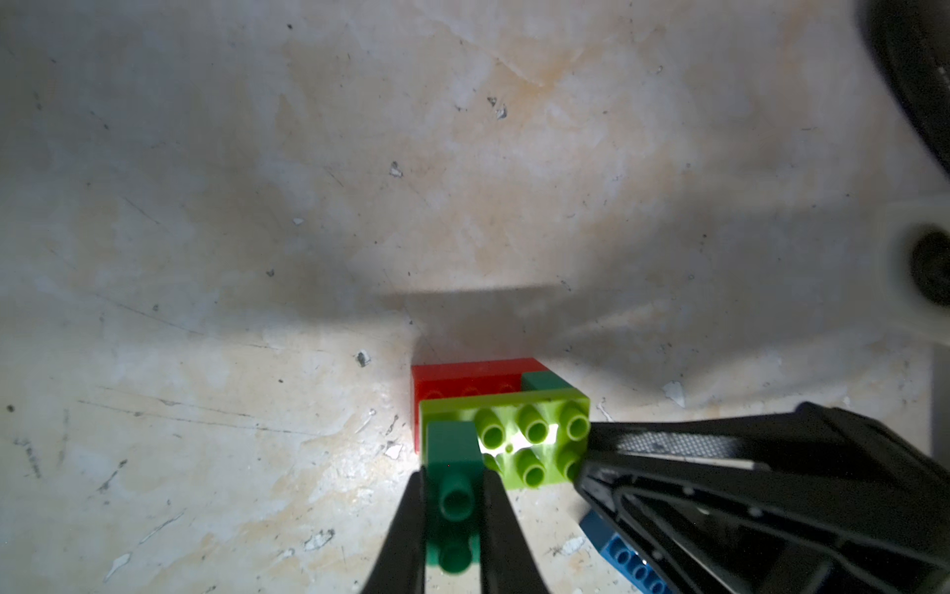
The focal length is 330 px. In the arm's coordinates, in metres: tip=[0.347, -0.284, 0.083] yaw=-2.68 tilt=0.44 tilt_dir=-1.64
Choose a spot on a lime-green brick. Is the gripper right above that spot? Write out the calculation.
Lime-green brick: pixel (529, 465)
Spot straight below the gripper: (459, 486)
Error right in the image ≈ 0.028 m
Error up in the image ≈ -0.006 m (measured parallel to the ground, though from here the point appears above the landing spot)
Image right, in the arm's axes = (cos(yaw), sin(yaw)) = (cos(-2.68), sin(-2.68)) = (-0.895, -0.445)
Image up, in the arm's axes = (-sin(yaw), cos(yaw)) = (0.445, -0.895)
Move = error right × image right + error up × image up = 0.028 × (-0.895, -0.445) + (-0.006) × (0.445, -0.895) = (-0.028, -0.007) m
Target = tip + move = (0.347, -0.284) + (-0.028, -0.007) = (0.319, -0.291) m
Distance to move = √((-0.028)² + (-0.007)²) = 0.029 m
Lined up (within 0.02 m)? 0.029 ≥ 0.02, so no
